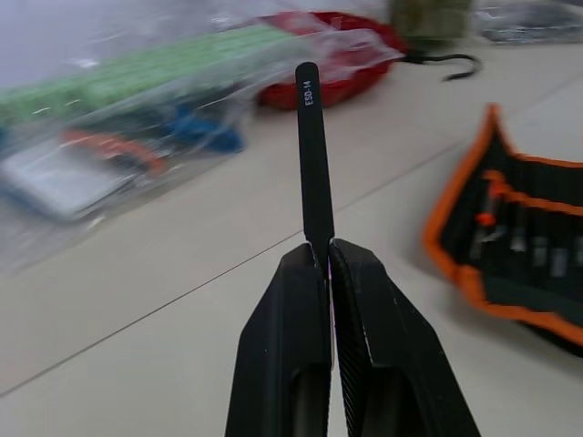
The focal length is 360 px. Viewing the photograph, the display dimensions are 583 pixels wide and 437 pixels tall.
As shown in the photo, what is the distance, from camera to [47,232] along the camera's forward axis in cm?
29.3

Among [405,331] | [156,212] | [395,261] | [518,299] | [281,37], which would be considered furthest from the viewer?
[281,37]

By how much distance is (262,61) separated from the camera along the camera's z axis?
372 millimetres

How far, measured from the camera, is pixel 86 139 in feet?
0.99

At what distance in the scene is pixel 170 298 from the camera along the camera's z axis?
245mm

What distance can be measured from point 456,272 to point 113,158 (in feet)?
0.92

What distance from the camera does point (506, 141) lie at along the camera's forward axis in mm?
305

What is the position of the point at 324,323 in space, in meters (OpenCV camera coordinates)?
(0.006, 0.019, 0.064)

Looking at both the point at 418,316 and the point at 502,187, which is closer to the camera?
the point at 418,316

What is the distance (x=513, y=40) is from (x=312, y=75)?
566 millimetres

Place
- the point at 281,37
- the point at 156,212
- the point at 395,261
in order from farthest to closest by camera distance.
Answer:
the point at 281,37
the point at 156,212
the point at 395,261

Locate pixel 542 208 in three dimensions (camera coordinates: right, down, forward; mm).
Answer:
(189, -8, 267)

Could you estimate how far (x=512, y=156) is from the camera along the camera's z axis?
311 millimetres

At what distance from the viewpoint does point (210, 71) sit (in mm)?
348

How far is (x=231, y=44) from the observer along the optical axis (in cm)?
38.3

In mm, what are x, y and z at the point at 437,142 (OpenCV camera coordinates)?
(145, -75, 353)

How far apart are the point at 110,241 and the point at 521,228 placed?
31.2cm

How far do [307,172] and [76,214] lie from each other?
0.26 m

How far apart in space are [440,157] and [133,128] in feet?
0.92

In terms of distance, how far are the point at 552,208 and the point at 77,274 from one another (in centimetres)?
36.0

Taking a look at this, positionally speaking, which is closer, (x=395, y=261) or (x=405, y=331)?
(x=405, y=331)

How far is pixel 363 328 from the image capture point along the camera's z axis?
0.202 feet

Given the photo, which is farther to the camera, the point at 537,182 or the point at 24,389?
the point at 537,182
